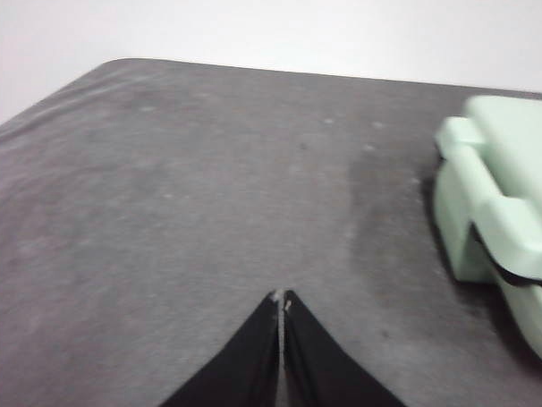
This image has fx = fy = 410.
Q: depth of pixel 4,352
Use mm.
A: 233
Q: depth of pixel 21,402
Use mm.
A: 210
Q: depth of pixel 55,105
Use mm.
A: 522
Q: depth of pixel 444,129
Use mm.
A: 336
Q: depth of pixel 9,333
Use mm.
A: 244
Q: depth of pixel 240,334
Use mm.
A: 94
